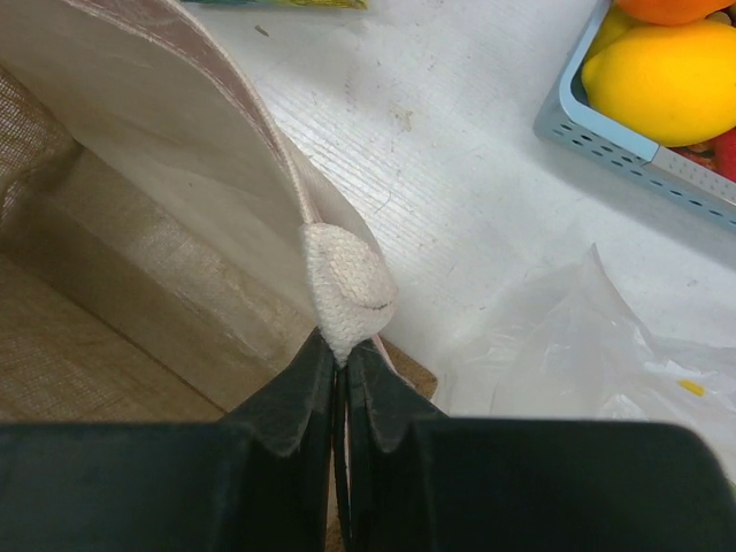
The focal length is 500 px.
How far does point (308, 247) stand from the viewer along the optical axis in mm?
119

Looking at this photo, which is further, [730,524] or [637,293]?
[637,293]

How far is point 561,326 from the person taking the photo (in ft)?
1.200

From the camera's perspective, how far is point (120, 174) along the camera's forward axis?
0.358 metres

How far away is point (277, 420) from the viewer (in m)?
0.078

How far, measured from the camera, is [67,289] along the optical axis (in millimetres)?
357

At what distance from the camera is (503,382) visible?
1.209 feet

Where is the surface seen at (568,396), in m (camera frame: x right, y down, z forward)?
(0.143, 0.086, 0.362)

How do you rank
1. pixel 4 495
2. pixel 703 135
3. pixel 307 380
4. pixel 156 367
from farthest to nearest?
1. pixel 156 367
2. pixel 703 135
3. pixel 307 380
4. pixel 4 495

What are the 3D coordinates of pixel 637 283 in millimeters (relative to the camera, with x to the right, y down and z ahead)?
(194, 5, 365)

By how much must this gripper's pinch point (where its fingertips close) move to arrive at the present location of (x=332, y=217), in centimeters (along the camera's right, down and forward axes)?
(-0.1, -3.4, -1.0)

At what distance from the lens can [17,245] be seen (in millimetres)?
350

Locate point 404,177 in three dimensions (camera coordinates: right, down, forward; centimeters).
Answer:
(2.6, -7.2, 36.6)

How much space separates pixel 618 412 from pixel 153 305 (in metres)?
0.341

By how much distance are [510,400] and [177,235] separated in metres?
0.273

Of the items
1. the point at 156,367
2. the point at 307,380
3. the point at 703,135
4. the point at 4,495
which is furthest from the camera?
the point at 156,367

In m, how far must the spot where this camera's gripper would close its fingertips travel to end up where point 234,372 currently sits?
0.234

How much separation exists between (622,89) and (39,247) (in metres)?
0.398

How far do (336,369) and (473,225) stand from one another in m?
0.274

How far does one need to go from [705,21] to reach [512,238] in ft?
0.537

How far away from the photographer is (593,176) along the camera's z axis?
0.364 metres

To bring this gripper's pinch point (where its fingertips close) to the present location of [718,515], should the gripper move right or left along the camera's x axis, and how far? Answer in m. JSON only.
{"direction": "right", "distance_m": 0.029}

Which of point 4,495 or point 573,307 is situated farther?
point 573,307

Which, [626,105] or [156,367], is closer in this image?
[626,105]

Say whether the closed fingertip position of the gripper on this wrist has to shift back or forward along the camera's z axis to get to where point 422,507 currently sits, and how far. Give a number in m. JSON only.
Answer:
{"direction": "back", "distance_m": 0.118}

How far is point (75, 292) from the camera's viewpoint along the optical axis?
0.358 meters

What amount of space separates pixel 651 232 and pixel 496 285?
4.62 inches
